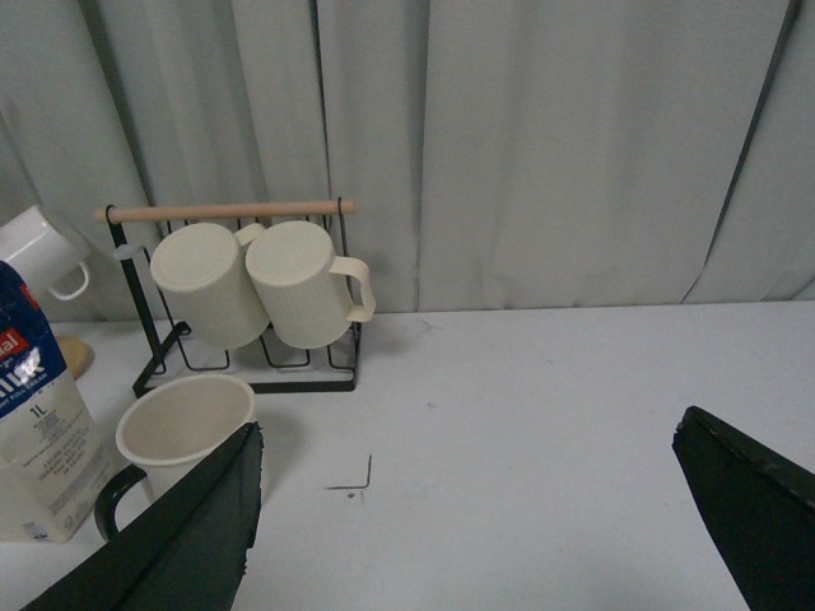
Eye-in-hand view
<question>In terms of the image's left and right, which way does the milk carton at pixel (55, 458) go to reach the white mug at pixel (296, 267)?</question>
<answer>right</answer>
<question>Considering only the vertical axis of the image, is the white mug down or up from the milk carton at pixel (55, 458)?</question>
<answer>up</answer>
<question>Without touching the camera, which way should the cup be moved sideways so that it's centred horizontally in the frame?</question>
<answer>right</answer>
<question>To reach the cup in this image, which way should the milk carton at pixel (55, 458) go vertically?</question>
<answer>up</answer>
